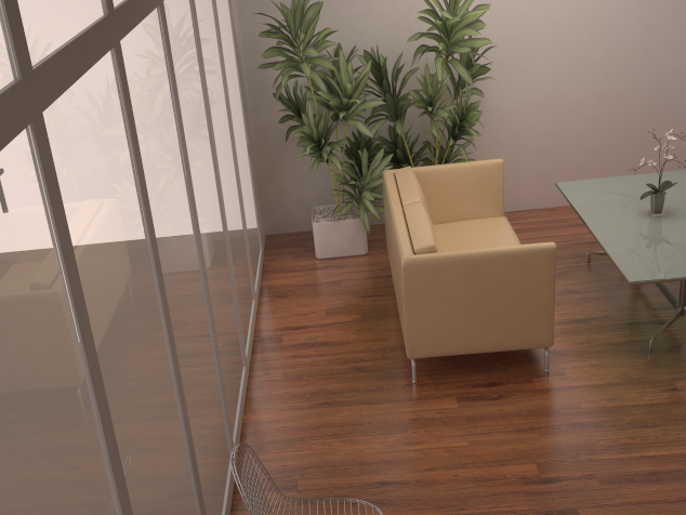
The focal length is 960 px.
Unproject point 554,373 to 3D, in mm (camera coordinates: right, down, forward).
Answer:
(1246, 692, 5727)

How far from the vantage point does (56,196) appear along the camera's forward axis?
7.60 feet

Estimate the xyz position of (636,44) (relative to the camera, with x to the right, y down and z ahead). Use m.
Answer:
(2.29, -1.65, 7.94)

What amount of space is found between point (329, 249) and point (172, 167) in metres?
3.77

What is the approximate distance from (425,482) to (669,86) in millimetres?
4635

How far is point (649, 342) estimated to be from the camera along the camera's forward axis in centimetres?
586

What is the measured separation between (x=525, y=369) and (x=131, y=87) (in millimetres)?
3303

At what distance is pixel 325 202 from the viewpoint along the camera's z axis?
328 inches

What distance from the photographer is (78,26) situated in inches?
108

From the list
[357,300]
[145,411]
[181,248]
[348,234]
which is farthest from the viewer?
[348,234]

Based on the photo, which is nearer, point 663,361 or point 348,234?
point 663,361

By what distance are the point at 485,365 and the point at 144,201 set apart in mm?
3111

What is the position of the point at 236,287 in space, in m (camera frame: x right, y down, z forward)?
(-0.65, 0.18, 5.84)

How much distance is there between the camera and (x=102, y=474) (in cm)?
246

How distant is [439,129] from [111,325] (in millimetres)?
5575

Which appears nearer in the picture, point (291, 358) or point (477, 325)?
point (477, 325)

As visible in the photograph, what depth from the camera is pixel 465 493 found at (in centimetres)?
468

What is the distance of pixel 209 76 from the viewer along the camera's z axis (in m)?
5.53

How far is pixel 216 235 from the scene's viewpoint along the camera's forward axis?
5.19 metres

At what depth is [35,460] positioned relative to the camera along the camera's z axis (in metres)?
1.97

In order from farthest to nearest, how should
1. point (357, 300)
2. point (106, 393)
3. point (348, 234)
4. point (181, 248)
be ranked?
point (348, 234), point (357, 300), point (181, 248), point (106, 393)

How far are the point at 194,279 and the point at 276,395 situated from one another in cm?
165

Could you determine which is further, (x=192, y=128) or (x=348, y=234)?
(x=348, y=234)
